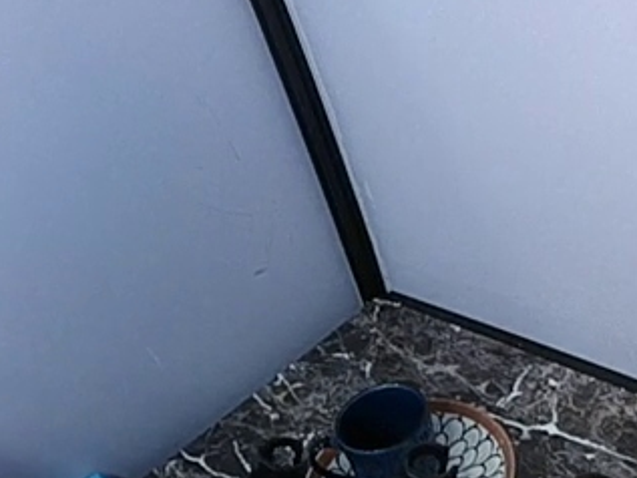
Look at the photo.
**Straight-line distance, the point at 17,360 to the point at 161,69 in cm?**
Approximately 37 cm.

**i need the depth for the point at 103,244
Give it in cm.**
Approximately 76 cm.

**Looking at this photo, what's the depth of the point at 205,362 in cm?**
Approximately 87 cm.

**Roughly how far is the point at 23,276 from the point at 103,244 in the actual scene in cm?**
Approximately 10 cm.

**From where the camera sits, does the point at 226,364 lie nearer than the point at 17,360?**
No.

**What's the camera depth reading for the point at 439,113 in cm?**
Approximately 73 cm.

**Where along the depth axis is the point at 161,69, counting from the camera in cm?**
Approximately 77 cm.

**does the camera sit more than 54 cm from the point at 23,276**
Yes.

